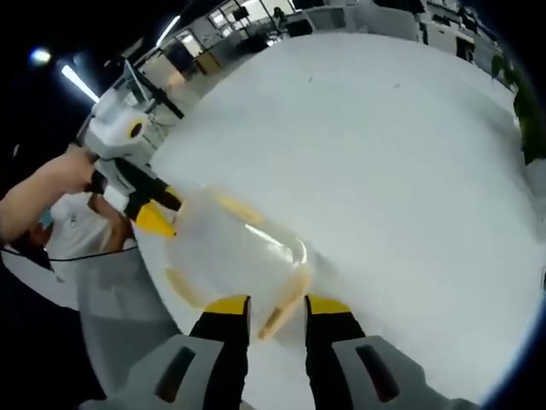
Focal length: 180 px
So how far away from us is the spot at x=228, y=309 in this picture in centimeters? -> 8.4 centimetres
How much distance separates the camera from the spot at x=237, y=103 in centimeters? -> 44.2 centimetres
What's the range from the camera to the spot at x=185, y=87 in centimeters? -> 356.9 centimetres
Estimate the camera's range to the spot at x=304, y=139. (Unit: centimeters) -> 28.3 centimetres
